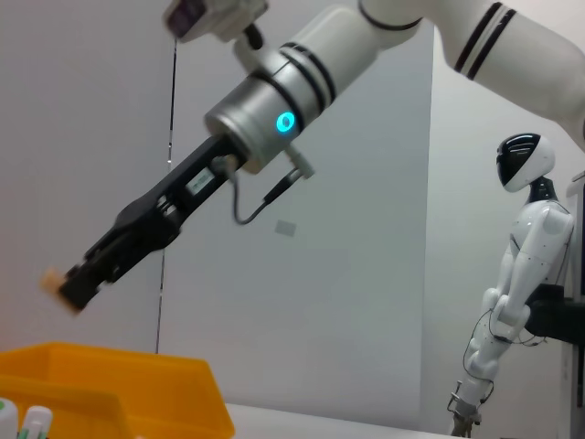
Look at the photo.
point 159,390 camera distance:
535 mm
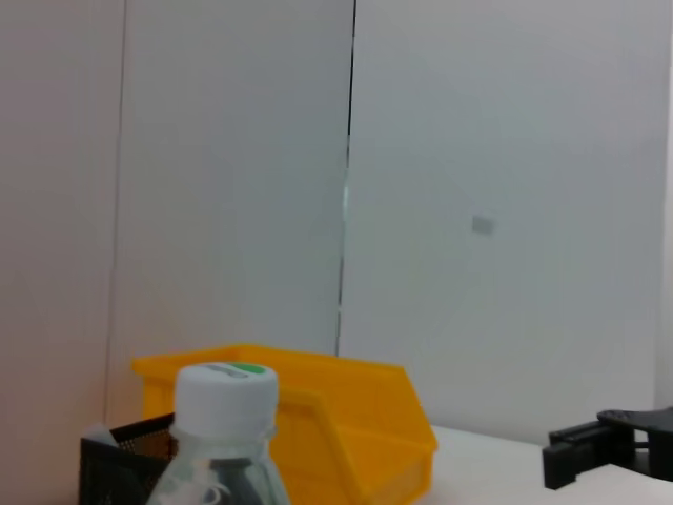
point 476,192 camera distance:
820 mm
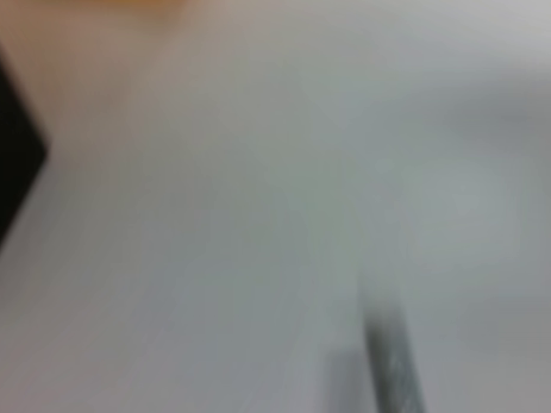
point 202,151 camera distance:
322 mm
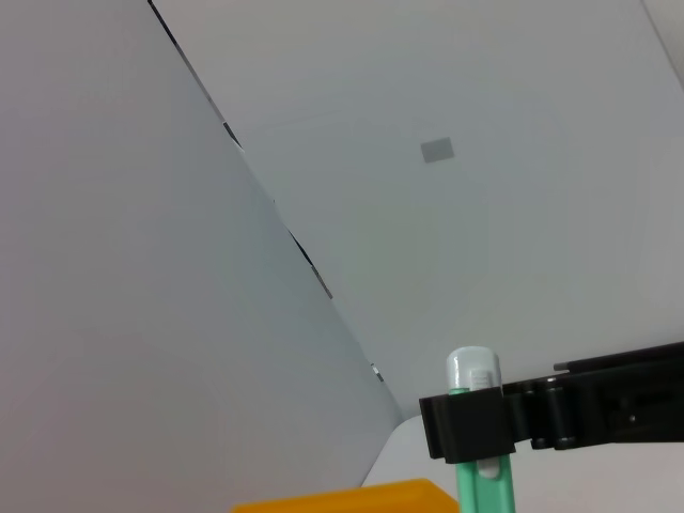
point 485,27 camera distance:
554 mm
